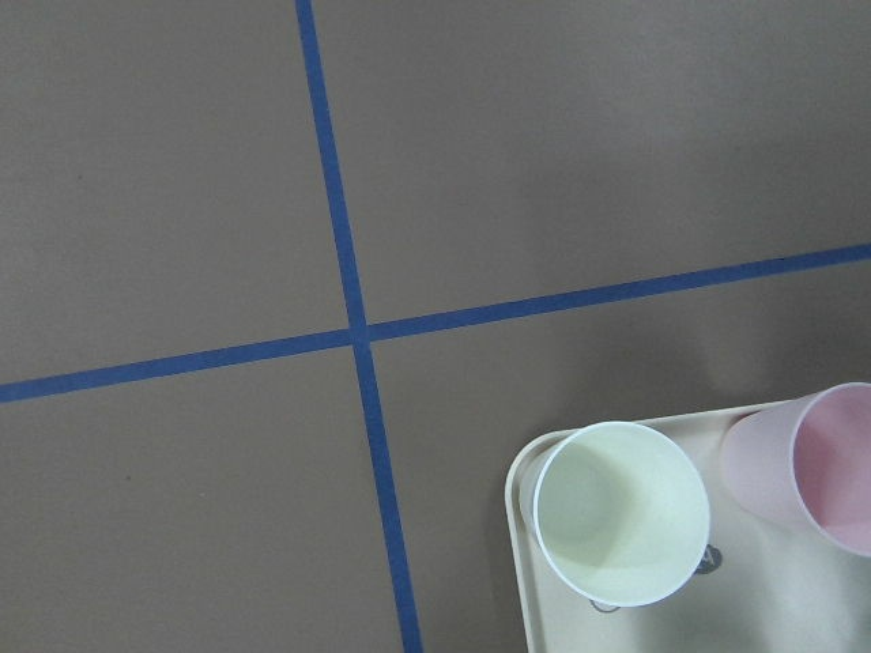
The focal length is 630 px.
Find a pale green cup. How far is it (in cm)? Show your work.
Location: (622, 512)
Edge pixels: (555, 448), (687, 579)
Span in the image = √((687 - 555)² + (579 - 448)²) = 186 px
Real span ≈ 9.8 cm
Distance from the camera = focal length · real span / span in the image = 630 · 9.8 / 186 = 33.2 cm
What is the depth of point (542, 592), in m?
0.34
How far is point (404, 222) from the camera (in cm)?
38.3
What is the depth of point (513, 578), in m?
0.34
